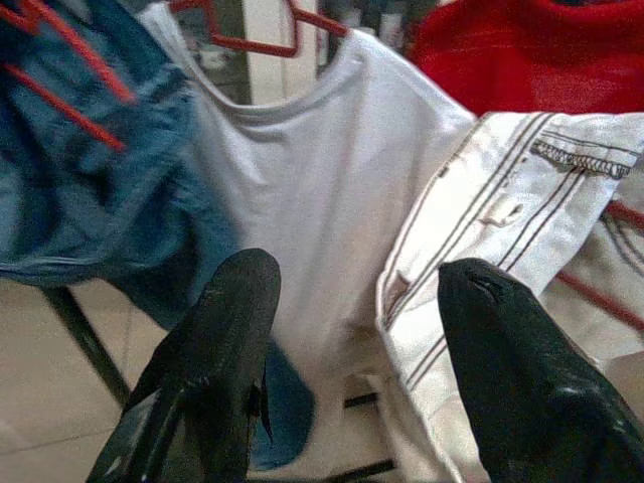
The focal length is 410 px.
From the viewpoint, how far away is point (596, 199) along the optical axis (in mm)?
215

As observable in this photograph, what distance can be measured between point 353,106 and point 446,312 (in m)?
0.238

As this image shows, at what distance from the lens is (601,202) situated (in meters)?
0.213

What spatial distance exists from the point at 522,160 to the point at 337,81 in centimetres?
14.4

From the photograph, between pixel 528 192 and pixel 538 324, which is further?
pixel 528 192

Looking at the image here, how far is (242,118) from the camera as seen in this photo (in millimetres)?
356

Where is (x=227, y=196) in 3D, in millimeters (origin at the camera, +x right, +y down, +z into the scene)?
(-100, -45, 418)

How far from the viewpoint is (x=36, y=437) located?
888 millimetres

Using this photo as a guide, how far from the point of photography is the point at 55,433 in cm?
89.4

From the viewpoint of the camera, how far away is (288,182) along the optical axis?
38.2 centimetres

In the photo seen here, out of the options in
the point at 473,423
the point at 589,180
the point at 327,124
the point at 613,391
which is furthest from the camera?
the point at 327,124

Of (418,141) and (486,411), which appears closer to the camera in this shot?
(486,411)

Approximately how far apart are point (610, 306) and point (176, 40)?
1.171ft

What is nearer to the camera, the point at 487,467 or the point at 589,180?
the point at 487,467

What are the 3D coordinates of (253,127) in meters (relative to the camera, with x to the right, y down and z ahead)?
(-0.064, -0.100, 0.360)

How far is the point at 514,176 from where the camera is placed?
9.48 inches

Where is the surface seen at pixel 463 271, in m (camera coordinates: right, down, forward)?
(0.030, 0.007, 0.090)

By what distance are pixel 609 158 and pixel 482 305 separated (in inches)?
7.09

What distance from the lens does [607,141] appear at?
8.28 inches

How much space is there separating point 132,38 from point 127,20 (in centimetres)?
1.1

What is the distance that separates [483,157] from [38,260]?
255 mm

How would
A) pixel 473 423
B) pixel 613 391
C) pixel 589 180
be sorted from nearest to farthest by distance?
pixel 613 391 → pixel 473 423 → pixel 589 180

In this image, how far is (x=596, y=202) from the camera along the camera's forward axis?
0.215m
